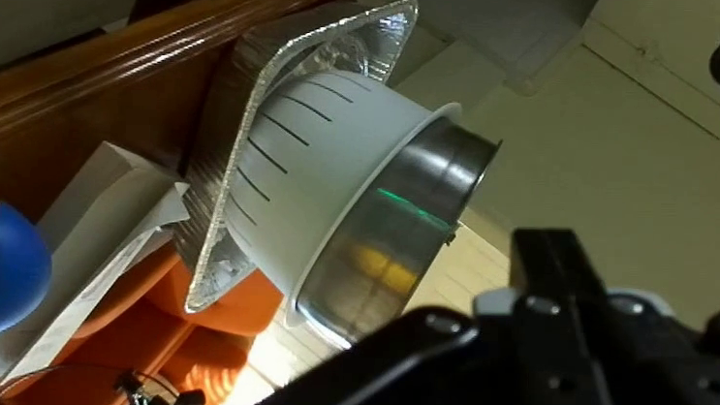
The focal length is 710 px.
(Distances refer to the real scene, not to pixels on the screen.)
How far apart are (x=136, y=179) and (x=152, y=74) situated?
0.081 m

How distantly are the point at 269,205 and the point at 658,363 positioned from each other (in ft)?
1.645

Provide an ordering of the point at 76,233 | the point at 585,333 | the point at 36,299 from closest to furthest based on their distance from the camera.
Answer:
the point at 585,333 < the point at 36,299 < the point at 76,233

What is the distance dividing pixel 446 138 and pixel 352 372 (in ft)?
1.620

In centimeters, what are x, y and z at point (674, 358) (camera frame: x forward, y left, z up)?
(10.2, -4.6, -2.3)

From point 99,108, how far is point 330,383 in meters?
0.422

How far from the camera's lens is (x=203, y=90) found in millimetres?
572

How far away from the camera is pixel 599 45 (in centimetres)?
130.7

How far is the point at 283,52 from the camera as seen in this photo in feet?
1.755

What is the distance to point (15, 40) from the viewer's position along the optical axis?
1.979 feet

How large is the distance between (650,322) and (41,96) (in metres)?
0.406

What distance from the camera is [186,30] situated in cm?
50.9

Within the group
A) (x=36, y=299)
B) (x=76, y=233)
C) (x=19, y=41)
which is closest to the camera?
(x=36, y=299)

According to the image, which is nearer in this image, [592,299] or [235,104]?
[592,299]

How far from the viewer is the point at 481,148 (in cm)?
59.8

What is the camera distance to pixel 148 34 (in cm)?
49.1

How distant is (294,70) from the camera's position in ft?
1.910

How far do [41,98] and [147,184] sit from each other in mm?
124

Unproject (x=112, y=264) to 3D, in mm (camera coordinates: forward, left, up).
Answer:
(569, 191, -48)

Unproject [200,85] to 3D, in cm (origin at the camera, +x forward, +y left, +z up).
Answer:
(56.1, 12.3, 9.1)

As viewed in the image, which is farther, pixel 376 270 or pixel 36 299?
pixel 376 270

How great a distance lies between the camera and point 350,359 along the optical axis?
11.0cm

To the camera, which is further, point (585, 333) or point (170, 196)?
point (170, 196)
